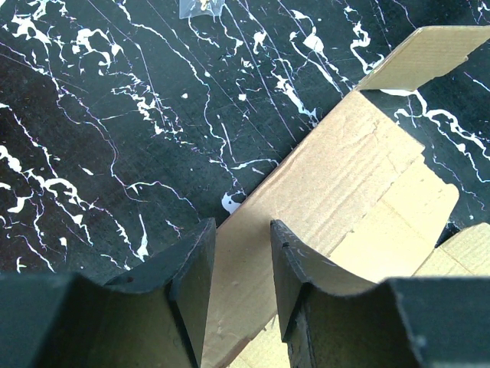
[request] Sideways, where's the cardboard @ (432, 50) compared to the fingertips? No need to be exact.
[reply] 125 mm to the right
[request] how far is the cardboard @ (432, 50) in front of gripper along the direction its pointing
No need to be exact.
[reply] approximately 115 mm
